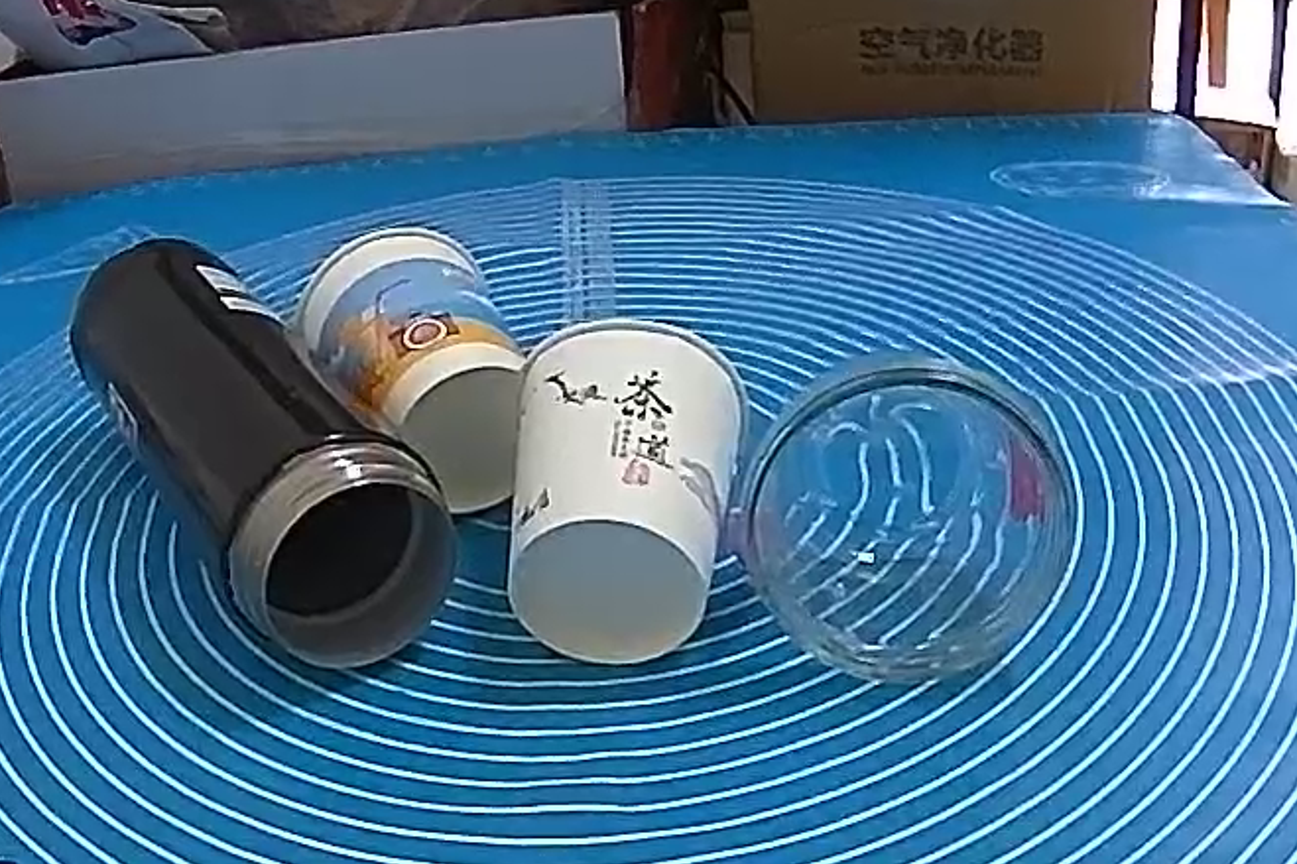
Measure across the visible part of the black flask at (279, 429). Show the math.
True size ≈ 5.4 cm
Edges: (191, 518), (327, 382)
Size in pixels = √((327 - 191)² + (518 - 382)²) = 192 px
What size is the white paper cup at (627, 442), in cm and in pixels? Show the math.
True size ≈ 9.7 cm
Edges: (596, 662), (645, 322)
Size in pixels = √((645 - 596)² + (662 - 322)²) = 344 px
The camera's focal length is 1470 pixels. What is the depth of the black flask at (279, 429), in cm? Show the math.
Depth = focal length · true size / size in pixels = 1470 · 5.4 / 192 = 41.3 cm
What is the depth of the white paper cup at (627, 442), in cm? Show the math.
Depth = focal length · true size / size in pixels = 1470 · 9.7 / 344 = 41.5 cm
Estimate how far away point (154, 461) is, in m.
0.429
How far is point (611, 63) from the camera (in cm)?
73.6
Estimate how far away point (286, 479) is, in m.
0.372
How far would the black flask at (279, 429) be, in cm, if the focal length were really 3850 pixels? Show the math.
Depth = focal length · true size / size in pixels = 3850 · 5.4 / 192 = 108.3 cm
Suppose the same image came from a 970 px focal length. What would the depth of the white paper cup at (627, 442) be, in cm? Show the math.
Depth = focal length · true size / size in pixels = 970 · 9.7 / 344 = 27.4 cm
